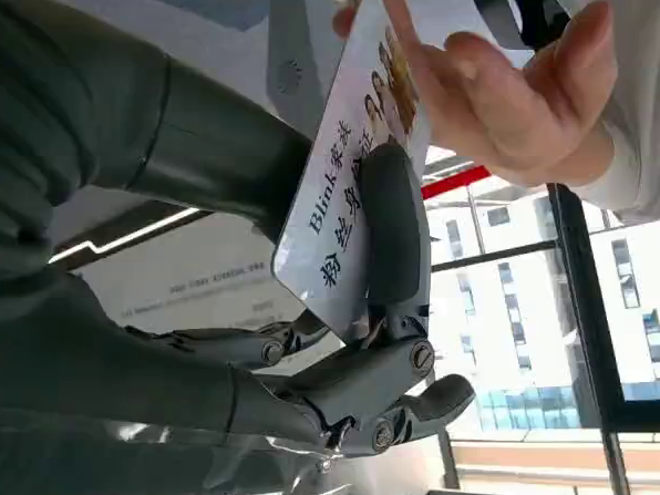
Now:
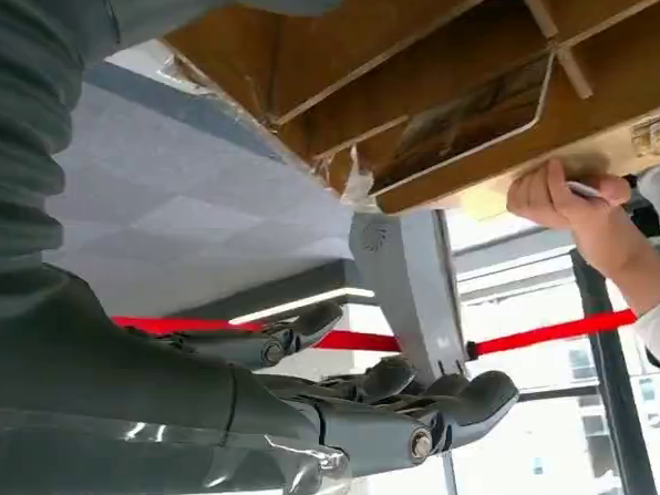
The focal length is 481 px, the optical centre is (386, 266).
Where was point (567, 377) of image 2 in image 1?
[529, 234]
